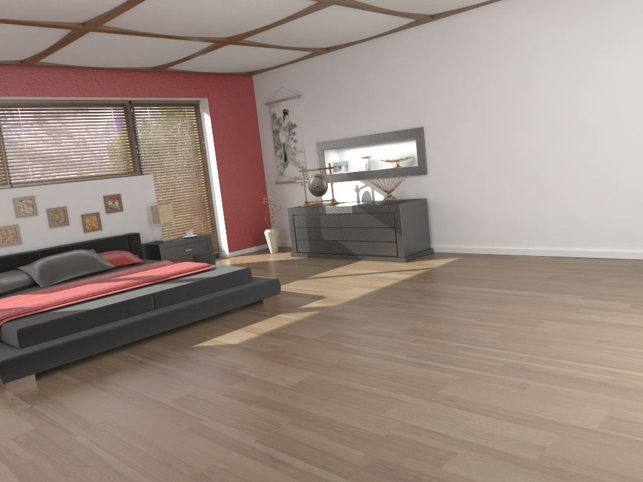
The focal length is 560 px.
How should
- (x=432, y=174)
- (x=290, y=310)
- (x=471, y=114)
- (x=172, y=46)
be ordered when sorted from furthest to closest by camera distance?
1. (x=432, y=174)
2. (x=471, y=114)
3. (x=172, y=46)
4. (x=290, y=310)

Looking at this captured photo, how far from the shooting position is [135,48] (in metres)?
5.12

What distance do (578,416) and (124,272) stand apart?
3.91 meters

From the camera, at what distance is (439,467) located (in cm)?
196

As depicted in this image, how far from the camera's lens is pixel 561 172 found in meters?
5.07

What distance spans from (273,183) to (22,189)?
3252 millimetres

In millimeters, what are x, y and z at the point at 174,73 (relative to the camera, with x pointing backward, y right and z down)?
(-6849, -1811, -2066)

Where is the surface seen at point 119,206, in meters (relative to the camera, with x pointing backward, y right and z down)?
(-6.27, -2.27, -0.39)

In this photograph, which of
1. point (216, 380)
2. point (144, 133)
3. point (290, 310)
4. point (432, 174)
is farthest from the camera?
point (144, 133)

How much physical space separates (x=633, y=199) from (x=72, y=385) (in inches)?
177

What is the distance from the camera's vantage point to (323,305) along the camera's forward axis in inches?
172

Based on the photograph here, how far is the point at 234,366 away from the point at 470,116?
12.0 feet

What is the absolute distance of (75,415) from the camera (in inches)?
109

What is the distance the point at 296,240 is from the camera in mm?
6888

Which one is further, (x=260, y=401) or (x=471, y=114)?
(x=471, y=114)

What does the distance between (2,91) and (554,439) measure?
18.7ft

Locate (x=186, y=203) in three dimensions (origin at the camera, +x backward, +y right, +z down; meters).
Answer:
(-7.19, -1.75, -0.49)

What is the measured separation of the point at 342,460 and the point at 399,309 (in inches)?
80.2

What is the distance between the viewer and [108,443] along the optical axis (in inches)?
96.0

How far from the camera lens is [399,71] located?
6071 millimetres

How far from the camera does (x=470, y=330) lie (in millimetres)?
3399

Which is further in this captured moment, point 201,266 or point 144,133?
point 144,133
